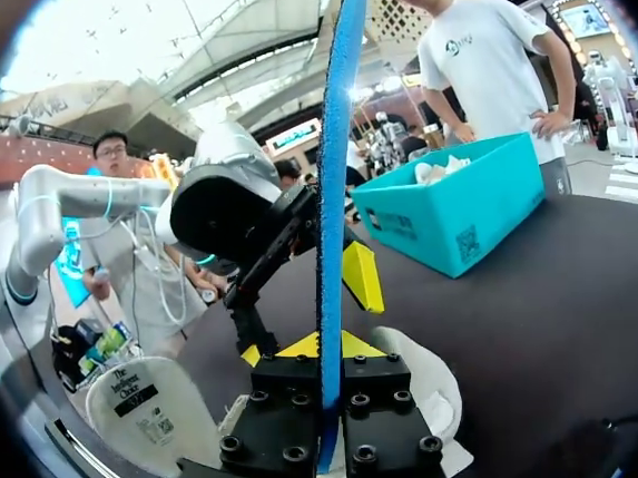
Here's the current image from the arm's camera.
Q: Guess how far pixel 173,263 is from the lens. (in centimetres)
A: It's roughly 88.1 centimetres from the lens.
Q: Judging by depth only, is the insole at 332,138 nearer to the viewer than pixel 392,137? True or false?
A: True.
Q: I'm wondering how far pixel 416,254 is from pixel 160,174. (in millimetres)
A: It's about 5364 millimetres.
